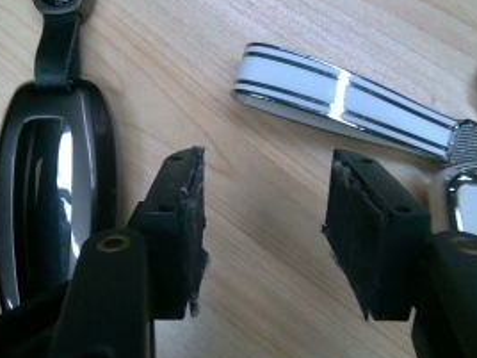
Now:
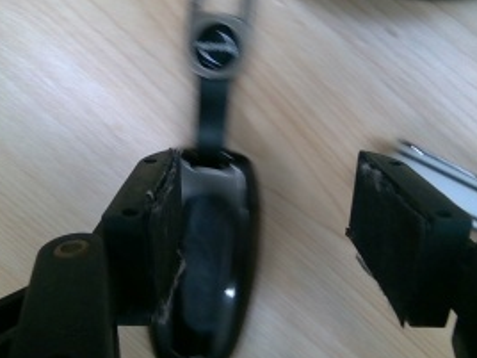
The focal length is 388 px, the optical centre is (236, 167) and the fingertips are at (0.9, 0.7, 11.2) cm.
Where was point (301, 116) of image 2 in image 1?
[155, 48]
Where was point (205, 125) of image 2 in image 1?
[43, 55]
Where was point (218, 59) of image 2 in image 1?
out of view
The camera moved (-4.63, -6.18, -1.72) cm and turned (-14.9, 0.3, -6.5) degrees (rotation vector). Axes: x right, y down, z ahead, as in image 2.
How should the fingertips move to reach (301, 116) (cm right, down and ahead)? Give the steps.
Match in image 1: (155, 48)
Lens distortion: small
Without the rotation = (155, 48) rotated by (14.9, -0.3, 6.5) degrees = (164, -85)
Parallax in y = -85 - 116 = -201 px
Pixels from centre = -85 - 167 = -252 px
Depth = (focal length * move down - pixels from centre * move ahead) / parallax = (388 * (-6.18) - (-252) * (-1.72)) / (-201) = (-2397.84 - 433.44) / (-201) = -2831.28 / (-201) = 14.1 cm
Right of the camera = (x - centre x) * depth / focal length = (301 - 236) * 14.1 / 388 = 2.4 cm
Down from the camera = (y - centre y) * depth / focal length = (116 - 167) * 14.1 / 388 = -1.9 cm
From the fingertips = (right, down, depth) - fingertips = (2.4, -1.9, 14.1) - (0.9, 0.7, 11.2) = (1.5, -2.6, 2.9) cm
Between the fingers? no
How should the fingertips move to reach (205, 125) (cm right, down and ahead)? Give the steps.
Match in image 1: (43, 55)
Lens distortion: small
Without the rotation = (43, 55) rotated by (14.9, -0.3, 6.5) degrees = (37, -92)
Parallax in y = -92 - 125 = -217 px
Pixels from centre = -92 - 167 = -259 px
Depth = (focal length * move down - pixels from centre * move ahead) / parallax = (388 * (-6.18) - (-259) * (-1.72)) / (-217) = (-2397.84 - 445.48) / (-217) = -2843.32 / (-217) = 13.1 cm
Right of the camera = (x - centre x) * depth / focal length = (205 - 236) * 13.1 / 388 = -1.0 cm
Down from the camera = (y - centre y) * depth / focal length = (125 - 167) * 13.1 / 388 = -1.4 cm
From the fingertips = (right, down, depth) - fingertips = (-1.0, -1.4, 13.1) - (0.9, 0.7, 11.2) = (-1.9, -2.1, 1.9) cm
Between the fingers? no
